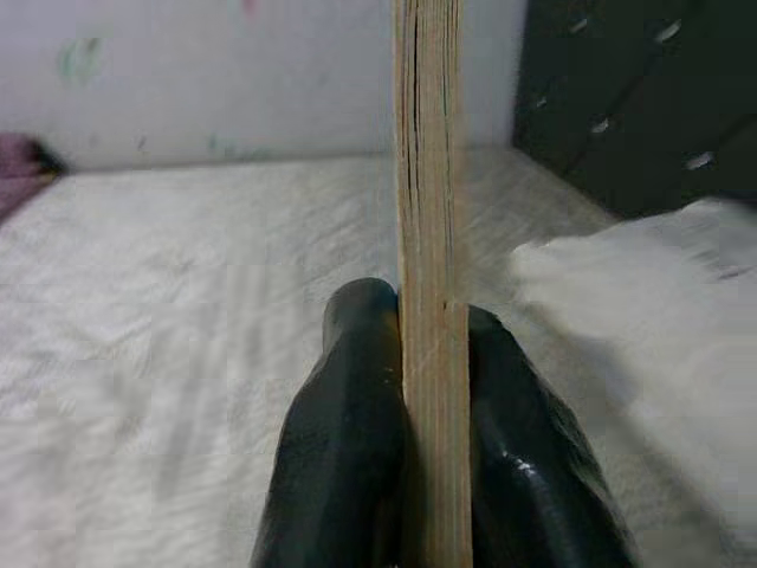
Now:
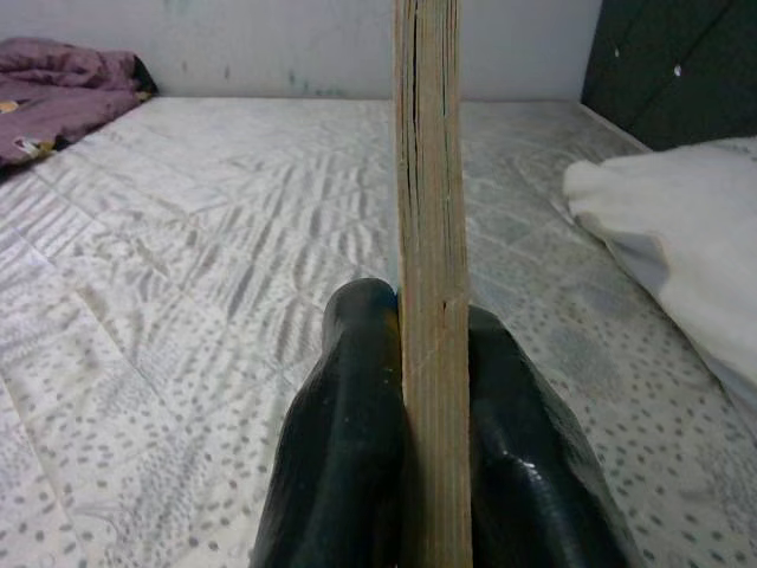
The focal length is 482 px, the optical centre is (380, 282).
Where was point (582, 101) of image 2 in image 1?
[512, 145]
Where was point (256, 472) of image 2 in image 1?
out of view
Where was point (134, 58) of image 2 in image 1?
[32, 138]
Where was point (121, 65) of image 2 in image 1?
[17, 148]
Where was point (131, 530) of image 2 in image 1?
out of view
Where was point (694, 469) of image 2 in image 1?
out of view
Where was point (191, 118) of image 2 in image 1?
[104, 204]
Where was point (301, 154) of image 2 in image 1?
[230, 244]
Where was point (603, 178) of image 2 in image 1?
[549, 266]
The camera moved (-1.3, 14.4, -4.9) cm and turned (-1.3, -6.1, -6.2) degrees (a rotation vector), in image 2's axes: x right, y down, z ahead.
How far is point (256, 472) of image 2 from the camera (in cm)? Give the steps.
Match in image 1: out of view, so can't triangulate
Depth by eye ≈ 37.9 cm
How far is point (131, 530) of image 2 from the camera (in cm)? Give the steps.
Match in image 1: out of view, so can't triangulate
Depth by eye ≈ 34.0 cm
